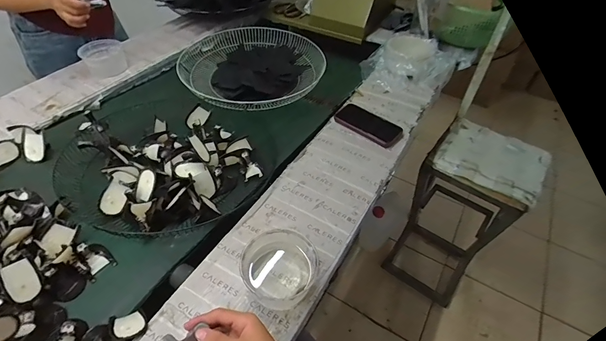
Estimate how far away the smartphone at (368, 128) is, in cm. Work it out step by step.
Opposite edges: (340, 109), (398, 141)
Physical span across the line of sight ≈ 16.5 cm
Apparent span = √((398 − 340)² + (141 − 109)²) = 66 px
Focal length ≈ 330 px
Depth = focal length × physical span ÷ apparent span = 330 × 16.5 ÷ 66 = 82.5 cm
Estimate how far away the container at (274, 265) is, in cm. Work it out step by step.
Opposite edges: (278, 229), (278, 310)
Physical span across the line of sight ≈ 13.0 cm
Apparent span = 310 − 229 = 81 px
Depth = focal length × physical span ÷ apparent span = 330 × 13.0 ÷ 81 = 53.0 cm
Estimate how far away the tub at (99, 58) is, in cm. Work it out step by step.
Opposite edges: (78, 56), (125, 56)
Physical span across the line of sight ≈ 14.2 cm
Apparent span = 125 − 78 = 47 px
Depth = focal length × physical span ÷ apparent span = 330 × 14.2 ÷ 47 = 99.7 cm
